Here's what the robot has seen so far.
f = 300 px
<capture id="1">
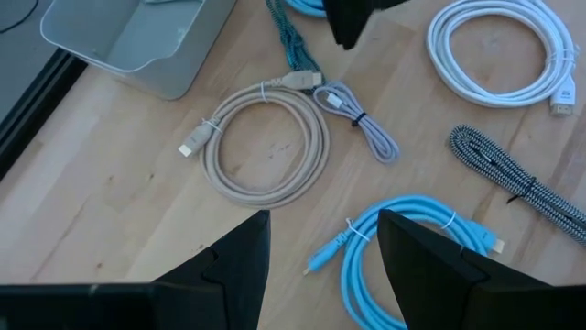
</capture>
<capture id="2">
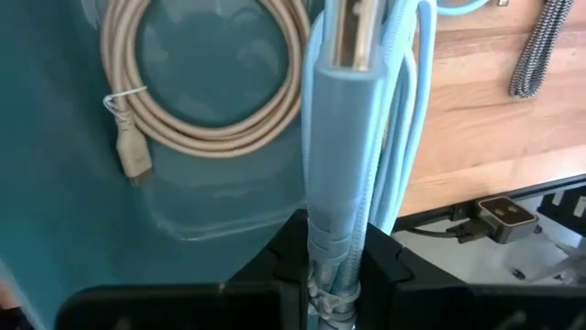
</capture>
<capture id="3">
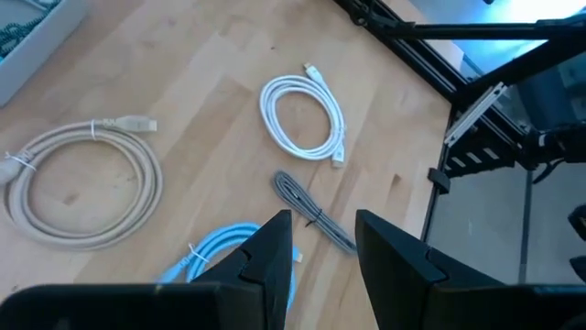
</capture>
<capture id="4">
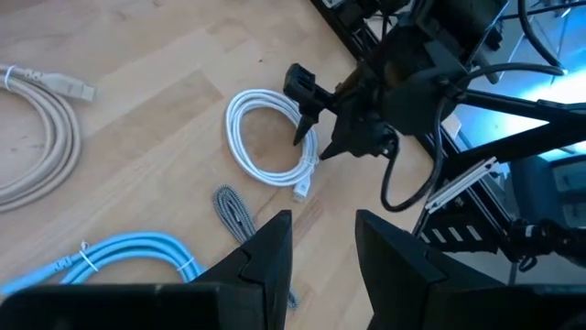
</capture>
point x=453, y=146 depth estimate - 62.8 centimetres
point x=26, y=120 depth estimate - 28.3 centimetres
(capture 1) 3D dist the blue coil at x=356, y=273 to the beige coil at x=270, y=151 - 15.4 centimetres
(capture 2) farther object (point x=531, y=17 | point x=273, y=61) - point x=531, y=17
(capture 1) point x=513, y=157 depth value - 30.2 centimetres
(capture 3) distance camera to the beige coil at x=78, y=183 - 32.0 centimetres
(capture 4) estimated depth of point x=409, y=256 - 7.0 centimetres
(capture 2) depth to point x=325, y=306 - 8.2 centimetres
